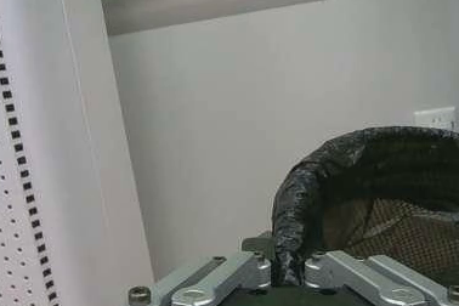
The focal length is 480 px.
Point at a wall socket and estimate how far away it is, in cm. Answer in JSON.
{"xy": [443, 118], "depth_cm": 99.0}
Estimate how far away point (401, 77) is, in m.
0.988
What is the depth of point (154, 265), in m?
1.088
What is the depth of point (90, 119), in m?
0.629
